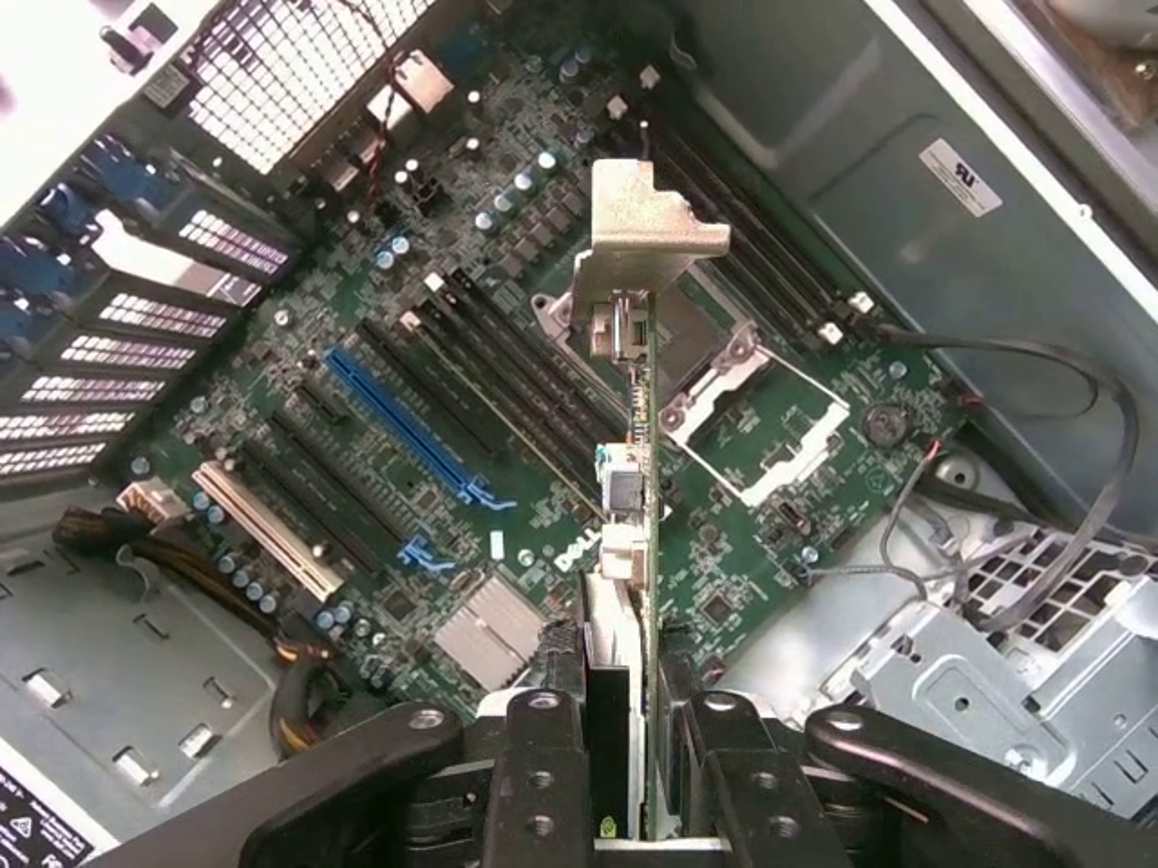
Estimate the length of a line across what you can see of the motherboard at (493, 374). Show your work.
Physical size ≈ 29.4 cm
Edge pixels: (321, 202), (751, 632)
Size in pixels = √((751 − 321)² + (632 − 202)²) = 608 px
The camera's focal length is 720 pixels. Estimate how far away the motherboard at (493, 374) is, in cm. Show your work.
Distance = focal length × physical size / size in pixels = 720 × 29.4 / 608 = 34.8 cm
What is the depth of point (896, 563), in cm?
37.4
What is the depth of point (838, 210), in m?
0.318
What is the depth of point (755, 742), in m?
0.107
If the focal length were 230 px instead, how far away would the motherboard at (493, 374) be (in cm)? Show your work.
Distance = focal length × physical size / size in pixels = 230 × 29.4 / 608 = 11.1 cm
